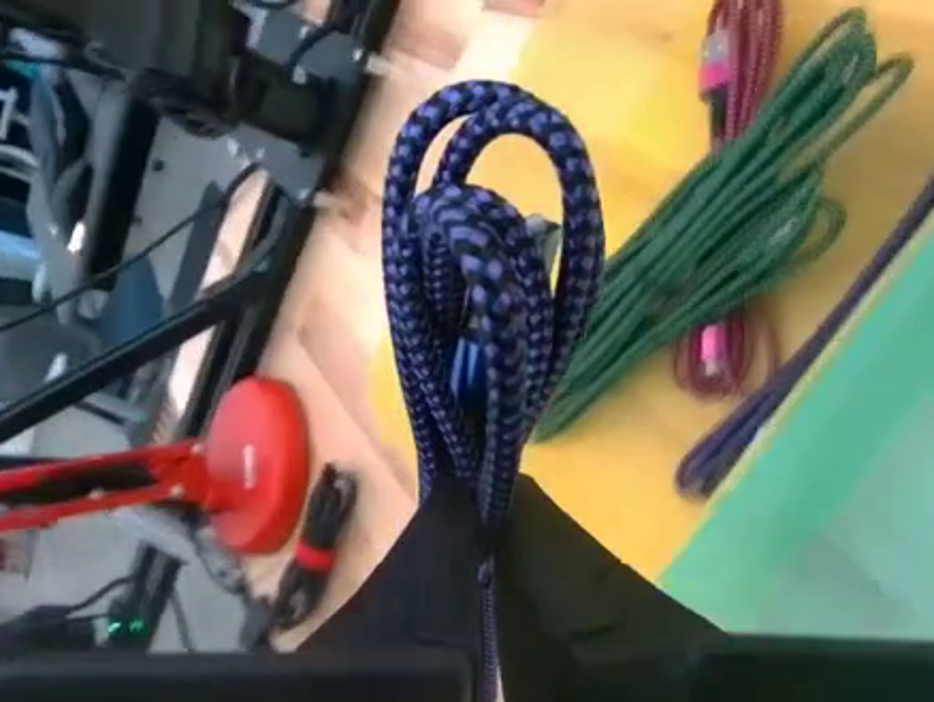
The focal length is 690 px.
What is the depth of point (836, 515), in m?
0.237
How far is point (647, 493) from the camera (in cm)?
29.7
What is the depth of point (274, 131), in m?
0.528
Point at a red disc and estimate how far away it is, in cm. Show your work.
Pixel: (256, 434)
Endpoints: (256, 378), (256, 553)
Span in the image = 553 − 378 = 175 px
Actual span ≈ 13.9 cm
Distance from the camera = focal length × actual span ÷ span in the image = 690 × 13.9 ÷ 175 = 54.8 cm
